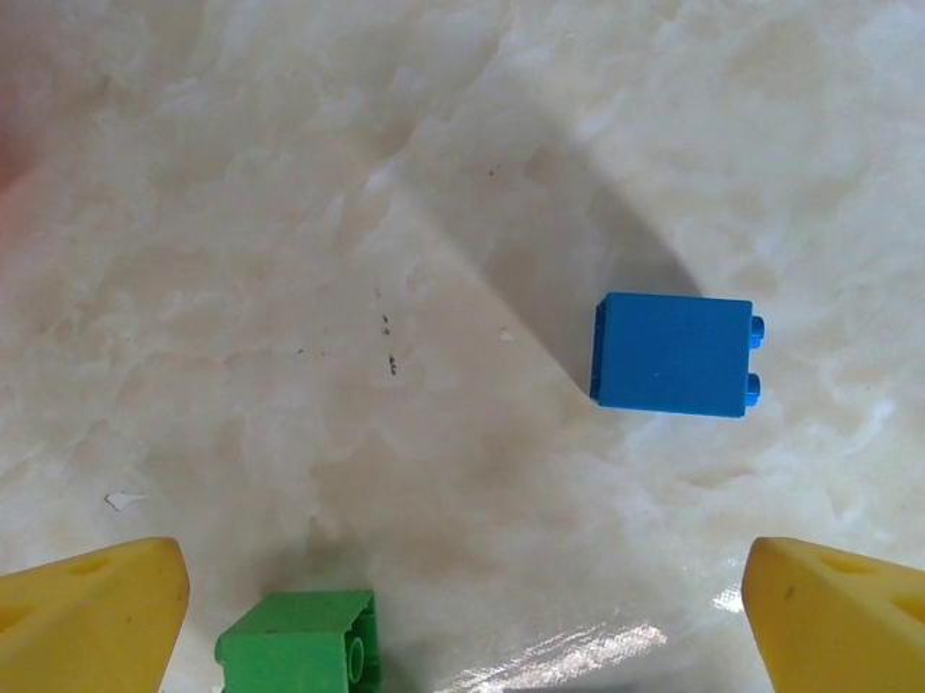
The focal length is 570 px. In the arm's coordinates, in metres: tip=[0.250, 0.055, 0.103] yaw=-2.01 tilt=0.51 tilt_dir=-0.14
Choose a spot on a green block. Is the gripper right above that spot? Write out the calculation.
Green block: at (299, 641)
Going straight down, the gripper lands at: (510, 469)
Error right in the picture ≈ -0.059 m
Error up in the picture ≈ -0.046 m
Picture right, in the arm's axes = (cos(yaw), sin(yaw)) = (cos(-2.01), sin(-2.01)) = (-0.425, -0.905)
Picture up, in the arm's axes = (-sin(yaw), cos(yaw)) = (0.905, -0.425)
Move = error right · picture right + error up · picture up = -0.059 · (-0.425, -0.905) + (-0.046) · (0.905, -0.425) = (-0.017, 0.073) m
Target = tip + move = (0.250, 0.055) + (-0.017, 0.073) = (0.233, 0.128) m
Distance to move = √((-0.017)² + 0.073²) = 0.075 m
Lined up (within 0.02 m)? 0.075 ≥ 0.02, so no
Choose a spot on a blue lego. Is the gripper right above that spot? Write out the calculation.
Blue lego: at (669, 352)
Going straight down, the gripper lands at: (510, 469)
Error right in the picture ≈ 0.045 m
Error up in the picture ≈ 0.038 m
Picture right, in the arm's axes = (cos(yaw), sin(yaw)) = (cos(-2.01), sin(-2.01)) = (-0.425, -0.905)
Picture up, in the arm's axes = (-sin(yaw), cos(yaw)) = (0.905, -0.425)
Move = error right · picture right + error up · picture up = 0.045 · (-0.425, -0.905) + 0.038 · (0.905, -0.425) = (0.015, -0.057) m
Target = tip + move = (0.250, 0.055) + (0.015, -0.057) = (0.265, -0.002) m
Distance to move = √(0.015² + (-0.057)²) = 0.059 m
Lined up (within 0.02 m)? 0.059 ≥ 0.02, so no
